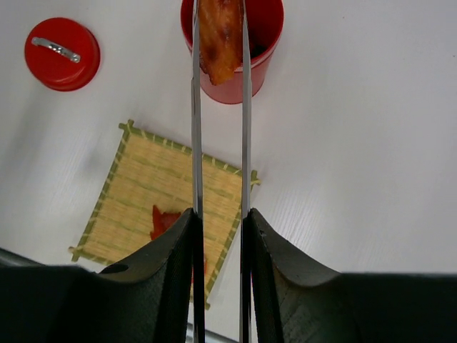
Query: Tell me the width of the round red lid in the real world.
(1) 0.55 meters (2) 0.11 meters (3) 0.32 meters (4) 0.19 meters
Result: 2
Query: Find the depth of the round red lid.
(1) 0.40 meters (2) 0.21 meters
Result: 1
